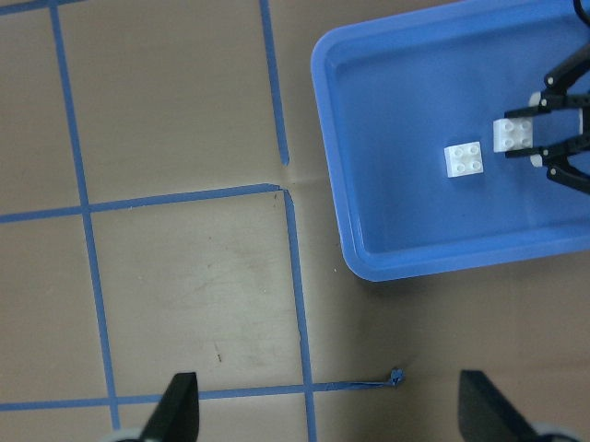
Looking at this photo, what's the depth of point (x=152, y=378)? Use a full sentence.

Point (x=152, y=378) sits 518mm from the camera.

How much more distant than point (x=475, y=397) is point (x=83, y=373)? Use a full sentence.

With point (x=475, y=397) set to zero depth, point (x=83, y=373) sits at 393mm.

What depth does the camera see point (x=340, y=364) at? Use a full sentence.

The camera sees point (x=340, y=364) at a depth of 500mm.

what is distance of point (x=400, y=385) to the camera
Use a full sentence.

Point (x=400, y=385) appears at a camera distance of 497mm.

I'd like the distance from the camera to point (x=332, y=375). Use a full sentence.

Point (x=332, y=375) lies at roughly 502mm from the camera.

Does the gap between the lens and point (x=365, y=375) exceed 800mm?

no

